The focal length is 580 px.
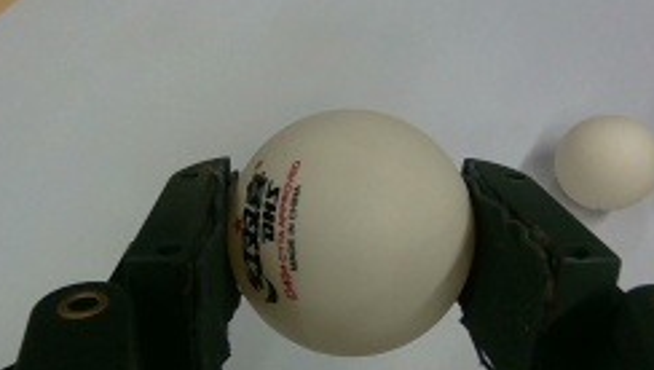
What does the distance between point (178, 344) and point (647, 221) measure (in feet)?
0.797

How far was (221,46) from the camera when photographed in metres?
0.298

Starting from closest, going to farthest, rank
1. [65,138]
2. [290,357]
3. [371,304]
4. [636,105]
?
[371,304] < [290,357] < [65,138] < [636,105]

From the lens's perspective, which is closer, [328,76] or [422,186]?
[422,186]

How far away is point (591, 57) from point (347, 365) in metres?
0.200

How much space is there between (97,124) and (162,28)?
0.216 feet

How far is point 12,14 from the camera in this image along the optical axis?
30.4 cm

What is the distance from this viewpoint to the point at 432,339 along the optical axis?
23.1 centimetres

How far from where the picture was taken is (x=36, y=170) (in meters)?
0.259

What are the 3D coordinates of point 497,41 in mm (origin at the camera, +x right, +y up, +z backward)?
(87, 74, -306)

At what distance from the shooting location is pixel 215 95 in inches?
11.16

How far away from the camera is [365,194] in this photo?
72 millimetres

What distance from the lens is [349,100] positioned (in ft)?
0.934

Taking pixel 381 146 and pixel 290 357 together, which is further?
pixel 290 357

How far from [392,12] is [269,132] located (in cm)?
10.0

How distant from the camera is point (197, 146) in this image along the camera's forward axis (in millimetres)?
269

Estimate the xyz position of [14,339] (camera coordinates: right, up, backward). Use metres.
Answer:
(-0.124, -0.061, -0.223)

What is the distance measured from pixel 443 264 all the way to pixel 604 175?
0.610 ft

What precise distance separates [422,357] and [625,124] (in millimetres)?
123

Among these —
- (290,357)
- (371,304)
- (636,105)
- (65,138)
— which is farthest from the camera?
(636,105)

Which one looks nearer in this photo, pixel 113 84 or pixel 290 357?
pixel 290 357

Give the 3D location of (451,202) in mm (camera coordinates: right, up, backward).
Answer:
(16, -2, -78)

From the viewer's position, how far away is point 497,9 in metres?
0.317
